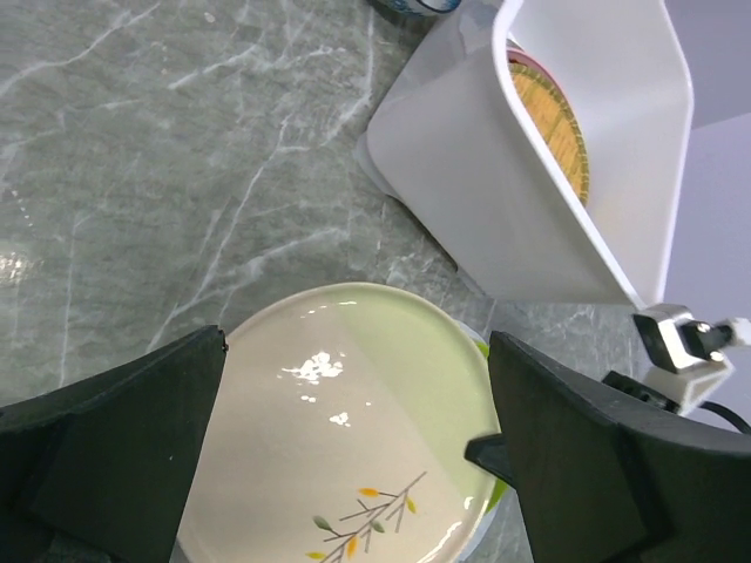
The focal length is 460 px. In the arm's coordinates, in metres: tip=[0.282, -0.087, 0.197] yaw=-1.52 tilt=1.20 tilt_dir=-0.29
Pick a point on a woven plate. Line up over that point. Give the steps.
Woven plate: at (546, 104)
Where the gripper would land: (169, 351)
Offset right in the image: about 0.324 m
Offset up in the image: about 0.267 m
Image right, in the arm's axes = (cos(yaw), sin(yaw)) = (cos(-1.52), sin(-1.52)) = (0.051, -0.999)
Image up, in the arm's axes = (-sin(yaw), cos(yaw)) = (0.999, 0.051)
Move = offset right * image right + offset up * image up = 0.324 * (0.051, -0.999) + 0.267 * (0.999, 0.051) = (0.283, -0.310) m
Goal = tip + move = (0.282, -0.087) + (0.283, -0.310) = (0.565, -0.397) m
Distance to move = sqrt(0.283^2 + (-0.310)^2) = 0.420 m
Lined up to begin with (within 0.02 m)? 0.420 >= 0.02, so no
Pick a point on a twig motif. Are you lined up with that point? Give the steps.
Twig motif: at (400, 501)
Where the gripper would land: (169, 351)
Offset right in the image: about 0.136 m
Offset up in the image: about -0.095 m
Image right, in the arm's axes = (cos(yaw), sin(yaw)) = (cos(-1.52), sin(-1.52)) = (0.051, -0.999)
Image up, in the arm's axes = (-sin(yaw), cos(yaw)) = (0.999, 0.051)
Move = offset right * image right + offset up * image up = 0.136 * (0.051, -0.999) + (-0.095) * (0.999, 0.051) = (-0.088, -0.141) m
Goal = tip + move = (0.282, -0.087) + (-0.088, -0.141) = (0.194, -0.228) m
Distance to move = sqrt((-0.088)^2 + (-0.141)^2) = 0.166 m
Lined up (within 0.02 m)? 0.166 >= 0.02, so no
